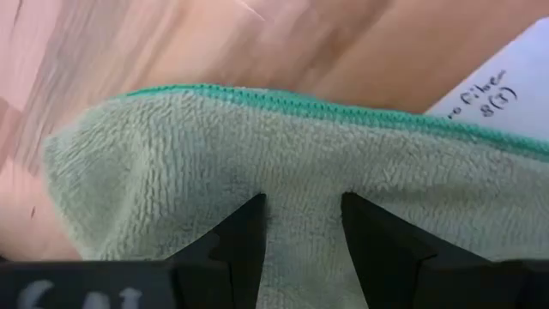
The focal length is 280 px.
**which direction should the gripper slide sideways so it gets closer to the white paper label at (503, 90)?
(A) left
(B) right**
(B)

**Given the green towel at (302, 206), is the white paper label at (503, 90) down or up from it in the picture?
(A) down
(B) up**
(B)

**The green towel at (302, 206) doesn't move. Which way, right or left, does the white paper label at (503, 90) need to travel in the image to reach it?
(A) left
(B) right**
(A)

